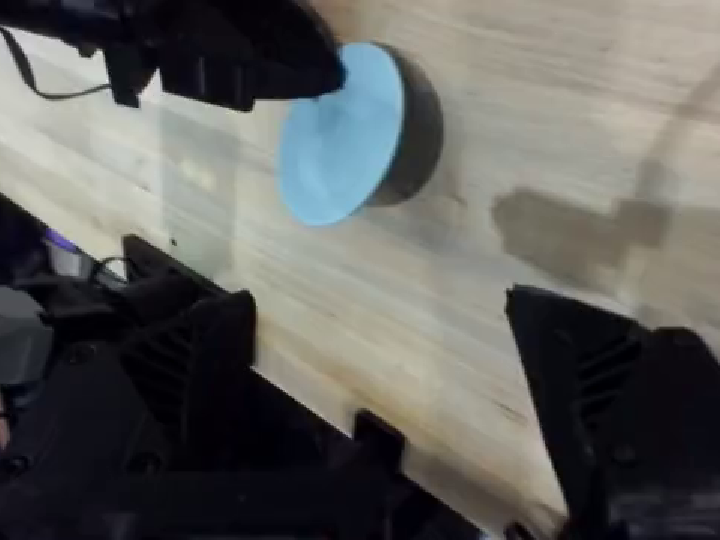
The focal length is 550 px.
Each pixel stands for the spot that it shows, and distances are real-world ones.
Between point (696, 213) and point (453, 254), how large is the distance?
13.7 cm

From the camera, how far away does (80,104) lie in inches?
23.02

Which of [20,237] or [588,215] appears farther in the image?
[20,237]

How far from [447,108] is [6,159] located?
2.277 feet

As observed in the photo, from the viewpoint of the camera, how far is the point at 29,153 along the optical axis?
70.6 cm

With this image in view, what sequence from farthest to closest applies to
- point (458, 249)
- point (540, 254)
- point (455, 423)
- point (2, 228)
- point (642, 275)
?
point (2, 228)
point (455, 423)
point (458, 249)
point (540, 254)
point (642, 275)

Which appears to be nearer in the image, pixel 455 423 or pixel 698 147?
pixel 698 147

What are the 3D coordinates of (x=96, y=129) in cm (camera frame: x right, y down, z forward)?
(-27.4, -14.7, 57.9)

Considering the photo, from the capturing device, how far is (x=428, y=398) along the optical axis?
399 millimetres

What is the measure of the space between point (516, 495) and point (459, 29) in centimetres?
30.2

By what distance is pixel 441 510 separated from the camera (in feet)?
1.41

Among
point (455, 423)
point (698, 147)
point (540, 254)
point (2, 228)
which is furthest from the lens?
point (2, 228)

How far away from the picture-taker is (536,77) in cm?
27.6

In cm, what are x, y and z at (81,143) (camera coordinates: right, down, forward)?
(-30.5, -14.0, 61.0)

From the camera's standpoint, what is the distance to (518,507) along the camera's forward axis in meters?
0.38

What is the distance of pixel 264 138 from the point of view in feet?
1.38

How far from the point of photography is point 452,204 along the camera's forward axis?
0.33 metres

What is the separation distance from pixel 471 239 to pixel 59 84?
509 millimetres

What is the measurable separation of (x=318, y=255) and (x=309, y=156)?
0.09 meters

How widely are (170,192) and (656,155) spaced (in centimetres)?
42.4

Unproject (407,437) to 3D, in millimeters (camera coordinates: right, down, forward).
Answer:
(37, 130, 427)

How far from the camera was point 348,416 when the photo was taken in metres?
0.47

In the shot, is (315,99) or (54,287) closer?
(315,99)
